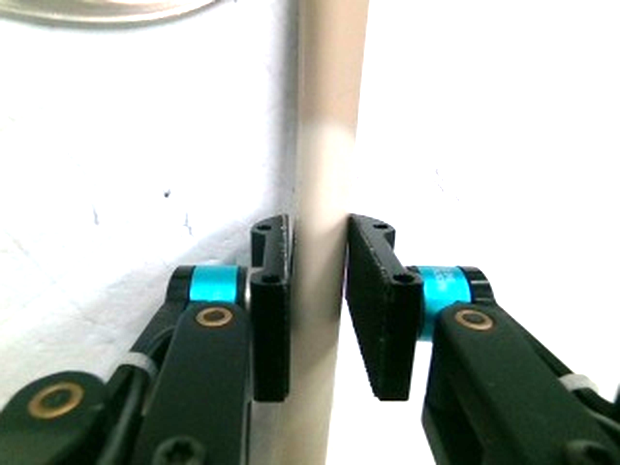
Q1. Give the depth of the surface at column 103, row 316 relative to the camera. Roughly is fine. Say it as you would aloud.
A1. Nine centimetres.

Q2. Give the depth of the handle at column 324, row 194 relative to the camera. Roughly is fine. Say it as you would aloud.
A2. Nine centimetres.

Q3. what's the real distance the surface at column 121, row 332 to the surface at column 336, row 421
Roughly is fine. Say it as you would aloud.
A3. Six centimetres.

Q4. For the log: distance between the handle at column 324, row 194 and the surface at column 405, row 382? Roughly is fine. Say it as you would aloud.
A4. Four centimetres.

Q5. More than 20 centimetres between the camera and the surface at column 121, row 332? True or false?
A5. False.

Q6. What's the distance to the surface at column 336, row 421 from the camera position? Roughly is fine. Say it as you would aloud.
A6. Eleven centimetres.

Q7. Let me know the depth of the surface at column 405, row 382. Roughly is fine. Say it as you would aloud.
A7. Eight centimetres.

